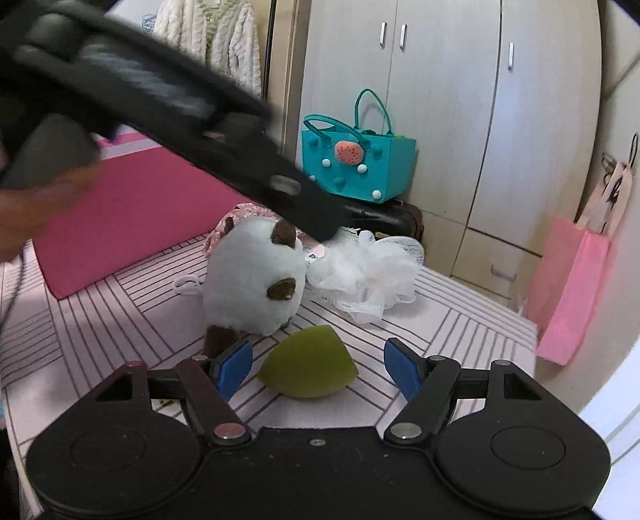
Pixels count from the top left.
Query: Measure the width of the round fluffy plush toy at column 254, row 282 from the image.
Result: about 6.8 centimeters
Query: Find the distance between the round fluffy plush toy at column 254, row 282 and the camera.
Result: about 17.5 centimeters
